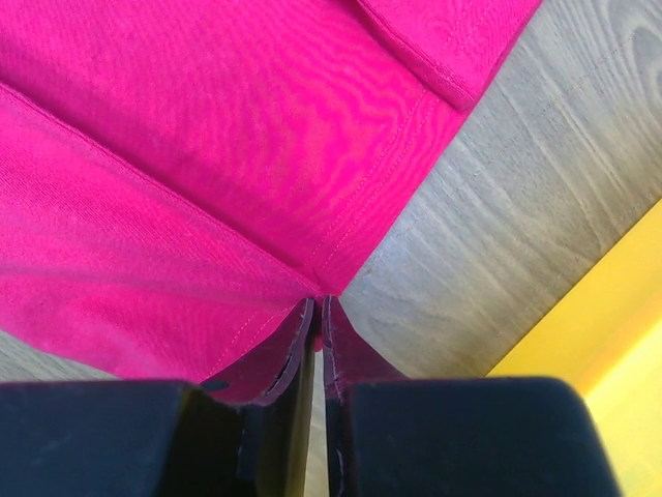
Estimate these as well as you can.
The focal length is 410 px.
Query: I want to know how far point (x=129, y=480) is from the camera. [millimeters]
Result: 29
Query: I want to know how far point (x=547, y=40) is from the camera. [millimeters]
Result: 177
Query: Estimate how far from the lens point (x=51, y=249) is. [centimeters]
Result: 16.3
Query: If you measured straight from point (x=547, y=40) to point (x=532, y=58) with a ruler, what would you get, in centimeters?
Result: 1.0
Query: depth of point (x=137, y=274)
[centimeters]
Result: 16.9
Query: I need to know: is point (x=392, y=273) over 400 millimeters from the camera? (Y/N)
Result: N.
